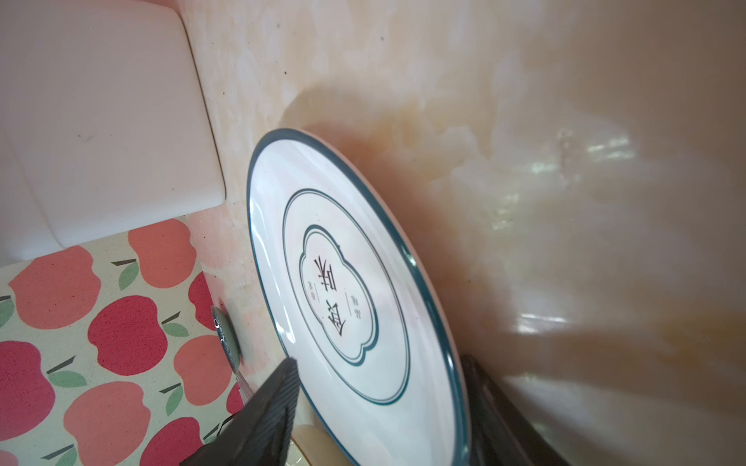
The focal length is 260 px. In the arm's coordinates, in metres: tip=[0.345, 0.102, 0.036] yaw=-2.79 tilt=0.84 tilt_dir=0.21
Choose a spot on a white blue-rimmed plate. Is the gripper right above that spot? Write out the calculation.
White blue-rimmed plate: pixel (358, 319)
Spot straight below the gripper: (399, 350)
Error right in the image ≈ -0.027 m
Error up in the image ≈ -0.003 m
Image right, in the arm's axes = (cos(yaw), sin(yaw)) = (cos(-2.79), sin(-2.79)) = (-0.939, -0.344)
Image up, in the arm's axes = (-sin(yaw), cos(yaw)) = (0.344, -0.939)
Move = error right × image right + error up × image up = -0.027 × (-0.939, -0.344) + (-0.003) × (0.344, -0.939) = (0.024, 0.012) m
Target = tip + move = (0.345, 0.102) + (0.024, 0.012) = (0.369, 0.114) m
Length of the move = √(0.024² + 0.012²) = 0.027 m
Lined up (within 0.02 m)? 0.027 ≥ 0.02, so no
